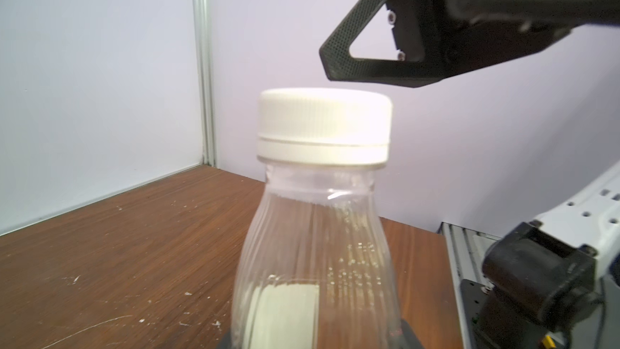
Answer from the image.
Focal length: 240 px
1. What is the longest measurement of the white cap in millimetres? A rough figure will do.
36
